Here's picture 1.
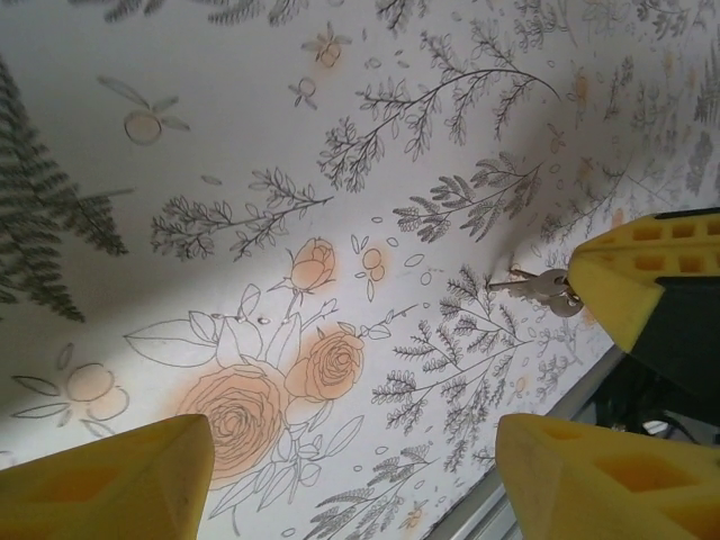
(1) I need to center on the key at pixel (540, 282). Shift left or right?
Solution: right
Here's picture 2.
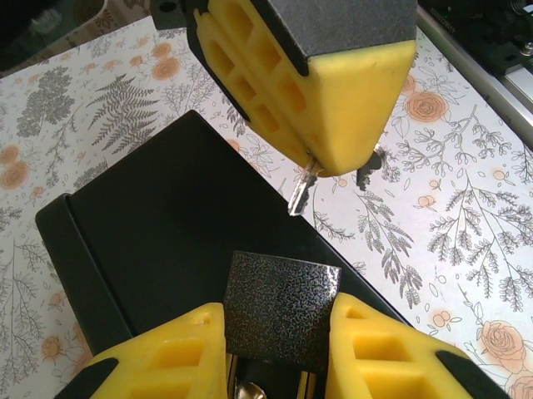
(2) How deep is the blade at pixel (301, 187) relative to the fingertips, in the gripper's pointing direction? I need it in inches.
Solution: 0.7 inches
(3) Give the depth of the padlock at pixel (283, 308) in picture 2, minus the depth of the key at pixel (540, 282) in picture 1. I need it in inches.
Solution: -4.5 inches
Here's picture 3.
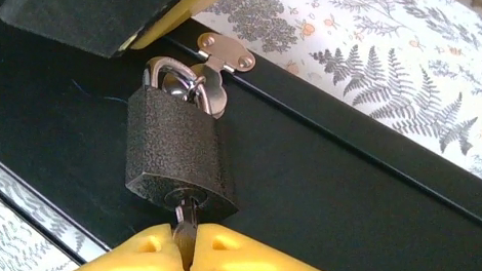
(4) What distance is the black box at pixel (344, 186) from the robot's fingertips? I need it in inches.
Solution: 2.3 inches
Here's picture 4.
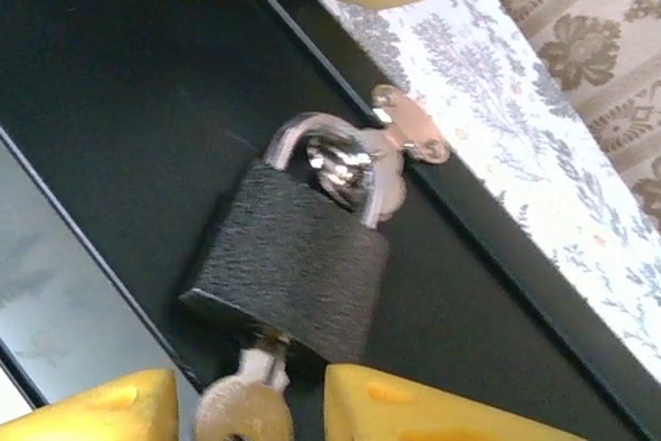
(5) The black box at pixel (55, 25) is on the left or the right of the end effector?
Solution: left
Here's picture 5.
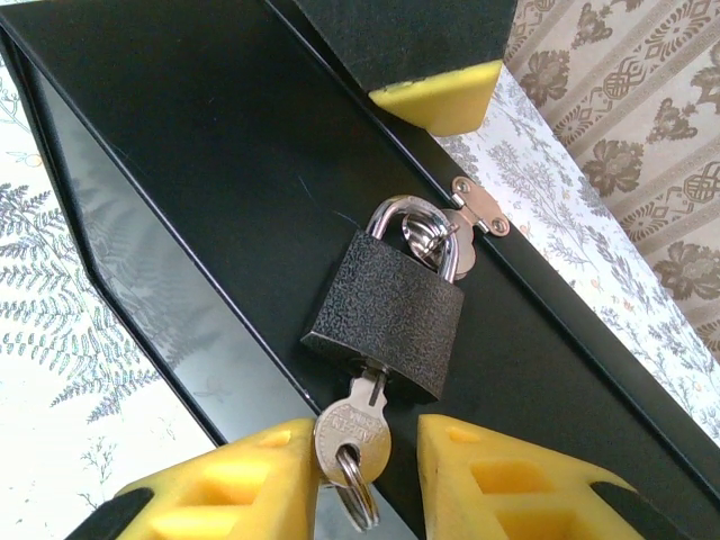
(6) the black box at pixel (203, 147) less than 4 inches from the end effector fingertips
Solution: yes
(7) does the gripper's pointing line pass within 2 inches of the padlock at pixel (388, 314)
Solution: yes
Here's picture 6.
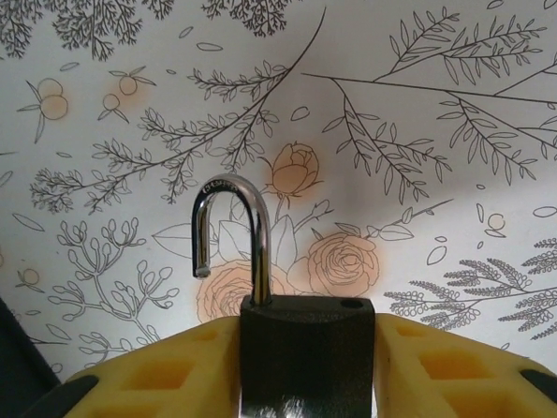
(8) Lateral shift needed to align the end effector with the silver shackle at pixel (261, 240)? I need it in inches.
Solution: left by 0.4 inches
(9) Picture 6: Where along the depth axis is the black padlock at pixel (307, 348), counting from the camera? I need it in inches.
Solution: 3.2 inches
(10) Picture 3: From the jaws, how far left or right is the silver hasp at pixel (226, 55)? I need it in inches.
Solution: right by 0.6 inches
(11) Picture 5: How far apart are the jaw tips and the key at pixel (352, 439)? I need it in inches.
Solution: 0.4 inches
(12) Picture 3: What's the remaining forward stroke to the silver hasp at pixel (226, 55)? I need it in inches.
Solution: 2.5 inches
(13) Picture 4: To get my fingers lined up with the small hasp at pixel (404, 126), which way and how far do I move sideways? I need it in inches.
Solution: right by 1.4 inches
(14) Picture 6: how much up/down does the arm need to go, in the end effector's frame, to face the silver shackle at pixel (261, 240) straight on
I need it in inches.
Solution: up by 0.9 inches
